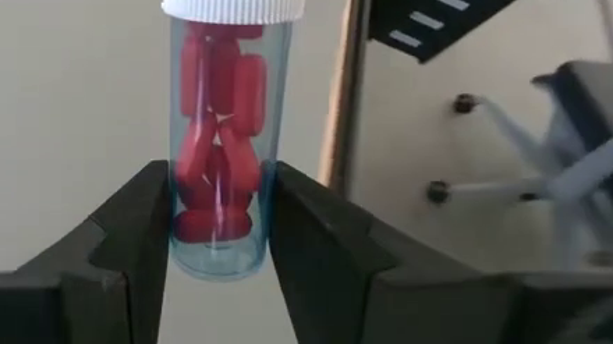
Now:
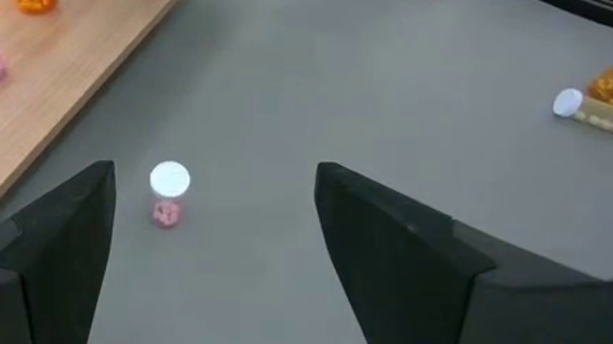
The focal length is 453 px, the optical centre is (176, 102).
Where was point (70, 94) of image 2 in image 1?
out of view
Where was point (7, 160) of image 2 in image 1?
out of view
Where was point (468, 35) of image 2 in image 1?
out of view
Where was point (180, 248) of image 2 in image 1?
out of view
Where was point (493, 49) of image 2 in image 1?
out of view
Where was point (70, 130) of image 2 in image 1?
out of view
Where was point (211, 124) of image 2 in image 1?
out of view
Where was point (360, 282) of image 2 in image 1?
on the gripper
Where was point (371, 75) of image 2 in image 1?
out of view
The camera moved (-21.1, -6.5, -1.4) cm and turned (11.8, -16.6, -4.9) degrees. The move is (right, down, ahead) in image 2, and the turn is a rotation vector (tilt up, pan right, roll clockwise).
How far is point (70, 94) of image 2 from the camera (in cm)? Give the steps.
In image 1: out of view, so can't triangulate
Depth ≈ 35.4 cm
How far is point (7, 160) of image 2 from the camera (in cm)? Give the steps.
In image 1: out of view, so can't triangulate
Depth ≈ 31.5 cm
